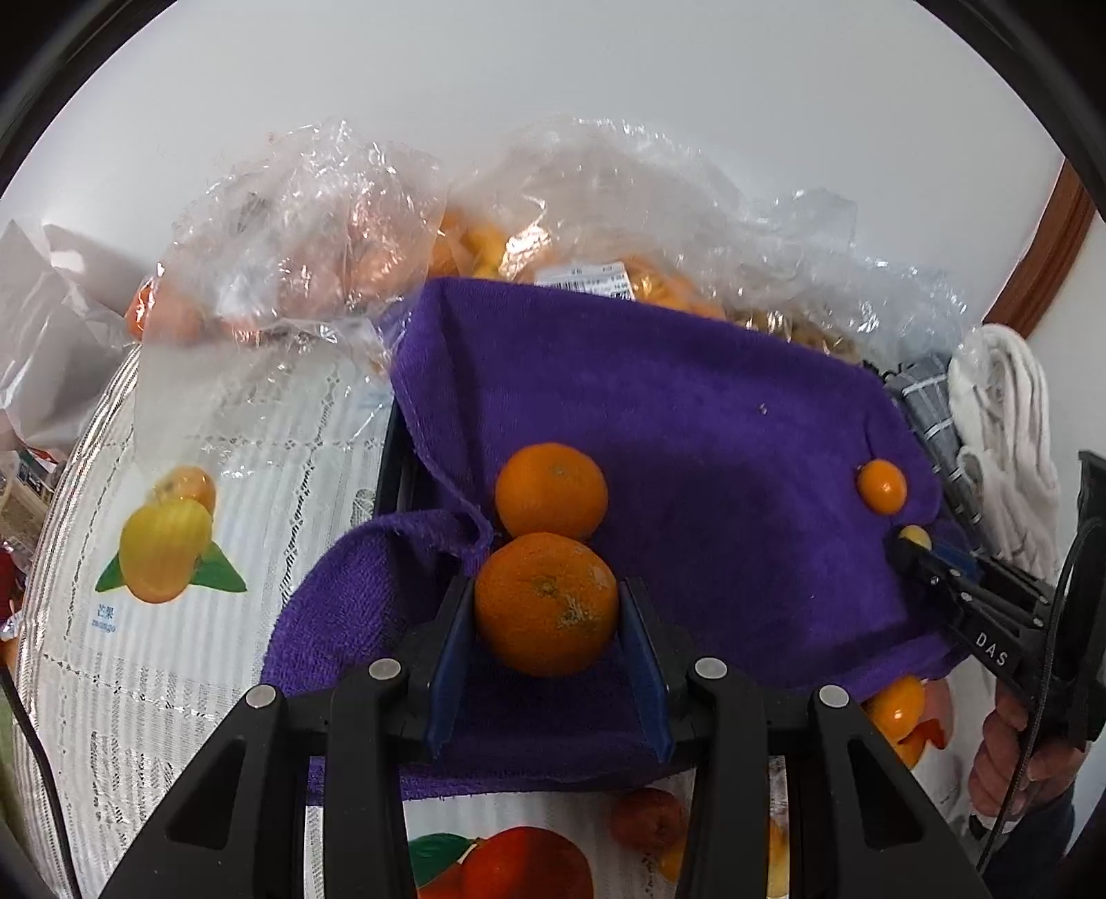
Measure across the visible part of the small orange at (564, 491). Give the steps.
Real span ≈ 3.9 cm
Endpoints: (495, 488), (607, 493)
Span in pixels = √((607 - 495)² + (493 - 488)²) = 112 px
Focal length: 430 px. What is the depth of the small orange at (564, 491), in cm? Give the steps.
Depth = focal length × real span / span in pixels = 430 × 3.9 / 112 = 15.0 cm
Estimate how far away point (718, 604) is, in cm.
15.8
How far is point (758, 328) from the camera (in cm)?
26.6
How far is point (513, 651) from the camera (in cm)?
10.1
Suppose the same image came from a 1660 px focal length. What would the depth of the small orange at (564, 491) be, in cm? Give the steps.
Depth = focal length × real span / span in pixels = 1660 × 3.9 / 112 = 57.8 cm
